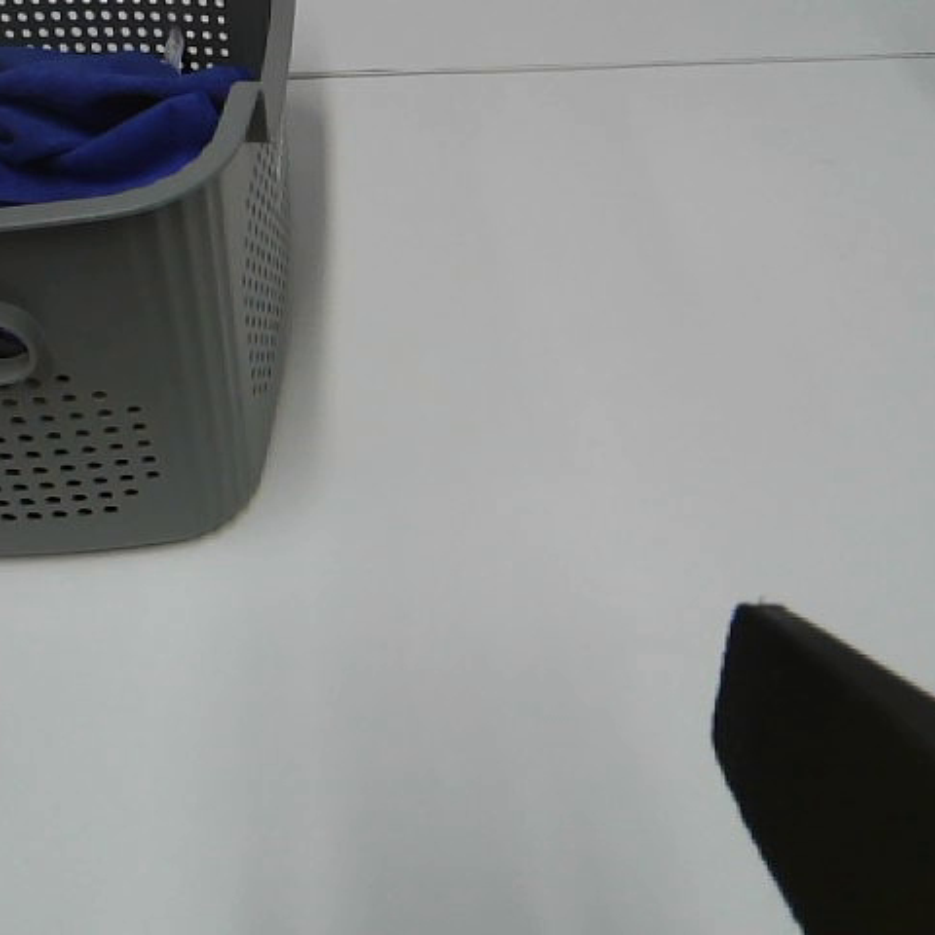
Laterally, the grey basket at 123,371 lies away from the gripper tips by 7.7 cm to the left.
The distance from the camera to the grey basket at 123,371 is 33.5 cm.
